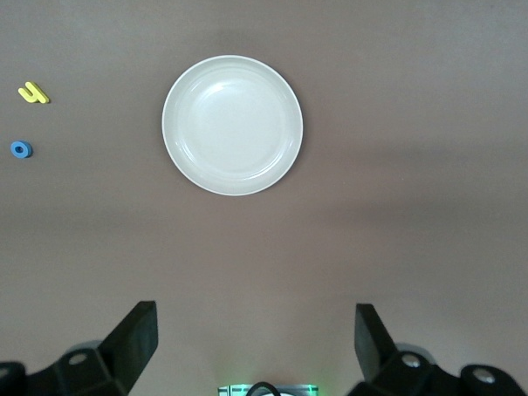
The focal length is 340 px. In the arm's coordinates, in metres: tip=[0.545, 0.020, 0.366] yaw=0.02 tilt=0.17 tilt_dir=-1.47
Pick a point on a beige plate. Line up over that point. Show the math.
Beige plate: pixel (233, 124)
Spot straight below the gripper: (267, 159)
Offset right in the picture ≈ -0.049 m
Offset up in the picture ≈ 0.053 m
Picture right, in the arm's axes = (cos(yaw), sin(yaw)) = (cos(0.02), sin(0.02)) = (1.000, 0.020)
Picture up, in the arm's axes = (-sin(yaw), cos(yaw)) = (-0.020, 1.000)
Move = offset right × picture right + offset up × picture up = -0.049 × (1.000, 0.020) + 0.053 × (-0.020, 1.000) = (-0.050, 0.052) m
New position = tip + move = (0.545, 0.020) + (-0.050, 0.052) = (0.495, 0.072) m
Length of the move = √((-0.050)² + 0.052²) = 0.072 m
Already lined up (within 0.02 m)? 0.072 ≥ 0.02, so no
